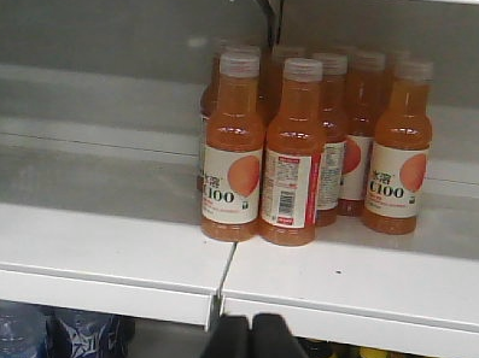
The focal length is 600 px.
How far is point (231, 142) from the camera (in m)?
0.61
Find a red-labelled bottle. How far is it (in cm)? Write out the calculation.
Position in the image: (296, 134)
Opposite edges: (283, 245), (304, 59)
Apparent size = √((304 - 283)² + (245 - 59)²) = 187 px
True size ≈ 19.8 cm
Distance from the camera = focal length · true size / apparent size = 600 · 19.8 / 187 = 63.5 cm
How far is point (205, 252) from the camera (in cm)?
62.9
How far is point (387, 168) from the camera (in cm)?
67.7
